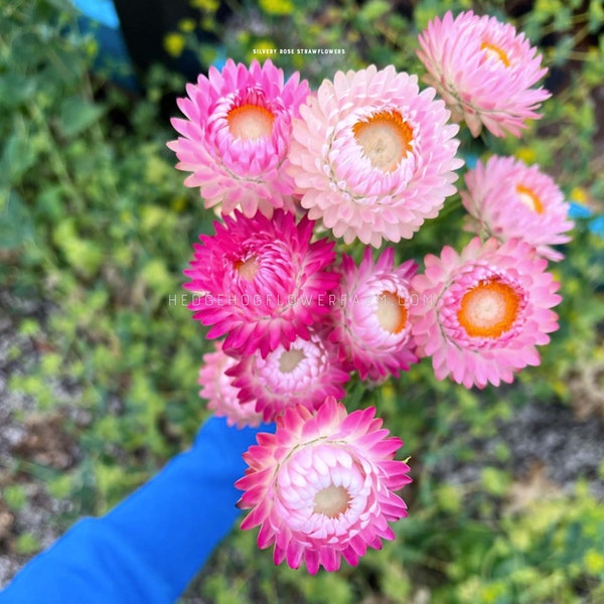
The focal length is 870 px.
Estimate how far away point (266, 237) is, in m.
0.28
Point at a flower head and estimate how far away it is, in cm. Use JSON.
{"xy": [372, 154], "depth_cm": 28.1}
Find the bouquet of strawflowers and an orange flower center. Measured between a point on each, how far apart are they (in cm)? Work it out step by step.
Bouquet of strawflowers: pixel (366, 302), depth ≈ 29.1 cm
Orange flower center: pixel (384, 139), depth ≈ 28.3 cm
Offset in the image plane ≈ 5.3 cm
Depth offset = 29.1 - 28.3 = 0.8 cm
Straight-line distance = sqrt(offset in the image plane^2 + depth offset^2) = sqrt(5.3^2 + 0.8^2) = 5.4 cm
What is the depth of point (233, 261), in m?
0.28
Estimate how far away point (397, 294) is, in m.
0.30
